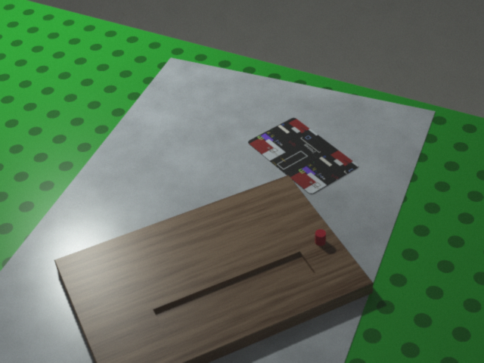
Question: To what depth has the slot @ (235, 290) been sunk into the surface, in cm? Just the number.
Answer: 0.3

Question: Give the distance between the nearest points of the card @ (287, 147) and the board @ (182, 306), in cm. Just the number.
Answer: 0.6

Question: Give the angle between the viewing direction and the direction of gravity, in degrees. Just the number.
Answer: 47

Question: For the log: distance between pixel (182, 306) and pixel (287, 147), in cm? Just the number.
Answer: 19.3

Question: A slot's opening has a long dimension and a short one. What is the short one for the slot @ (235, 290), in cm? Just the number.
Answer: 2.3

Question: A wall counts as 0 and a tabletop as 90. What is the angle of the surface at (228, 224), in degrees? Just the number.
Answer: 90

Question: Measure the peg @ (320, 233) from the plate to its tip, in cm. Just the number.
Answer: 1.0

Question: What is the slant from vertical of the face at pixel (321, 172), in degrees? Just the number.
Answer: 90

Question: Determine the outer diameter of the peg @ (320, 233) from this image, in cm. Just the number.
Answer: 0.8

